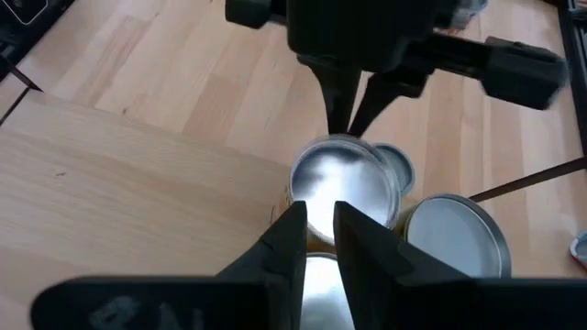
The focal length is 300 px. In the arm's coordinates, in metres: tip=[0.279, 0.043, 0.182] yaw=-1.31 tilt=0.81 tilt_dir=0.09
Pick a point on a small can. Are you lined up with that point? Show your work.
Small can: at (445, 225)
Going straight down, the gripper lands at: (265, 268)
Gap right in the image ≈ 0.097 m
Gap up in the image ≈ 0.014 m
Image right, in the arm's axes = (cos(yaw), sin(yaw)) = (cos(-1.31), sin(-1.31)) = (0.258, -0.966)
Image up, in the arm's axes = (-sin(yaw), cos(yaw)) = (0.966, 0.258)
Move = gap right × image right + gap up × image up = 0.097 × (0.258, -0.966) + 0.014 × (0.966, 0.258) = (0.039, -0.090) m
Goal = tip + move = (0.279, 0.043) + (0.039, -0.090) = (0.318, -0.047) m
Distance to move = √(0.039² + (-0.090)²) = 0.098 m
Lined up (within 0.02 m)? 0.098 ≥ 0.02, so no
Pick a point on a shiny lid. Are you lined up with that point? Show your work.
Shiny lid: at (323, 280)
Going straight down, the gripper lands at: (265, 268)
Gap right in the image ≈ 0.015 m
Gap up in the image ≈ -0.020 m
Image right, in the arm's axes = (cos(yaw), sin(yaw)) = (cos(-1.31), sin(-1.31)) = (0.258, -0.966)
Image up, in the arm's axes = (-sin(yaw), cos(yaw)) = (0.966, 0.258)
Move = gap right × image right + gap up × image up = 0.015 × (0.258, -0.966) + (-0.020) × (0.966, 0.258) = (-0.015, -0.020) m
Goal = tip + move = (0.279, 0.043) + (-0.015, -0.020) = (0.264, 0.023) m
Distance to move = √((-0.015)² + (-0.020)²) = 0.025 m
Lined up (within 0.02 m)? 0.025 ≥ 0.02, so no
